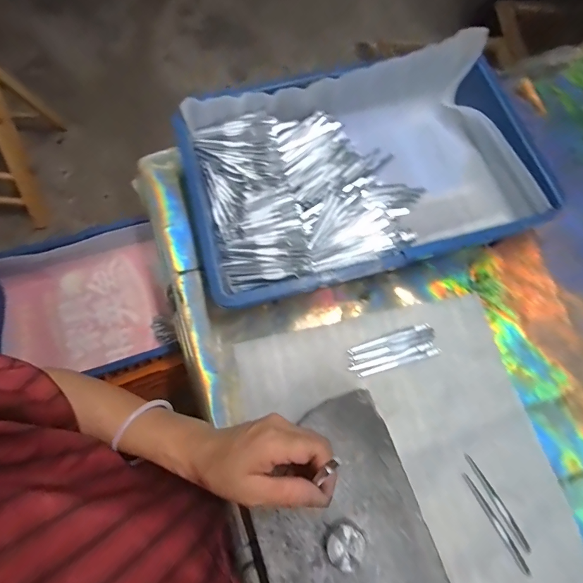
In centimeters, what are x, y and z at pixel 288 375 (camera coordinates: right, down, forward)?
(-0.3, 9.9, 41.3)

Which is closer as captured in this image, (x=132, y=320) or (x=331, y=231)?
(x=331, y=231)

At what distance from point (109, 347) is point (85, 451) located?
0.484 meters

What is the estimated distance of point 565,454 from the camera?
406 mm

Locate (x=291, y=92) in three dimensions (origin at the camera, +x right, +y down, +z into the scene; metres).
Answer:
(0.000, -0.270, 0.478)

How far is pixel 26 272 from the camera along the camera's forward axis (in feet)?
2.386

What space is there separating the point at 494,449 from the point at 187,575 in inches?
13.43

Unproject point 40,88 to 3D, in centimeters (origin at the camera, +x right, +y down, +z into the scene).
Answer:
(-94.8, -76.7, 133.5)

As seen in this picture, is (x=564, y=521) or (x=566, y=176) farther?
(x=566, y=176)

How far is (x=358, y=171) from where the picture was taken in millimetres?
483

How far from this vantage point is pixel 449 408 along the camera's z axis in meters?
0.414

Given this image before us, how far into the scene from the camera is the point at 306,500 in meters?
0.264

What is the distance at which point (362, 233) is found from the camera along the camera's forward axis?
1.428 feet

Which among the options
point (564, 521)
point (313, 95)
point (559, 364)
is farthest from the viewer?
point (313, 95)

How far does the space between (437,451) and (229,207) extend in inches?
14.81

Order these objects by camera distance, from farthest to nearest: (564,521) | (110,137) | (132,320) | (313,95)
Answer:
1. (110,137)
2. (132,320)
3. (313,95)
4. (564,521)

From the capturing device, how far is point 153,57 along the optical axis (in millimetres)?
1346

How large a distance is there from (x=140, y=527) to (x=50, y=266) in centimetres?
66.9

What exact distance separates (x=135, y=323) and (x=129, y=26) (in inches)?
52.46

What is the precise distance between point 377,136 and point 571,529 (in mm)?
537

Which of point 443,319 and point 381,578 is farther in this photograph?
point 443,319

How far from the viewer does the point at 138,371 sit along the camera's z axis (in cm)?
70.3

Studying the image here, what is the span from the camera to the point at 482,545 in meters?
0.367
